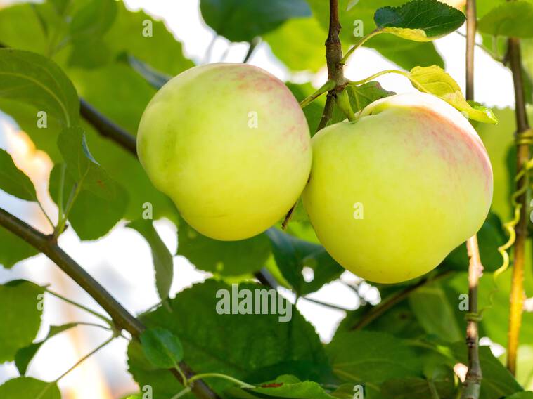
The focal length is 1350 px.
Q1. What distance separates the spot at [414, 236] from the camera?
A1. Roughly 0.411 meters.

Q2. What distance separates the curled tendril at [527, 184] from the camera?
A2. Roughly 0.536 meters.

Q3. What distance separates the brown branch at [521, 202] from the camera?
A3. Roughly 0.565 meters.

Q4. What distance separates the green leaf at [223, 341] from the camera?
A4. Roughly 0.520 meters.

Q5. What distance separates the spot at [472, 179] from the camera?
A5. Roughly 0.420 meters.

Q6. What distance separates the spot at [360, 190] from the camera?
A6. Roughly 0.406 meters.

